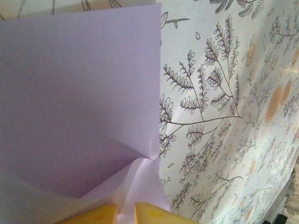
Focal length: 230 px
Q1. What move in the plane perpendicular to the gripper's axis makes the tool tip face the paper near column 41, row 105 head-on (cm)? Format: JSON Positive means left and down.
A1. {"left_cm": 2.2, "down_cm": -5.1}

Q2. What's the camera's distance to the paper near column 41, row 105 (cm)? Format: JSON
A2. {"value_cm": 5.9}

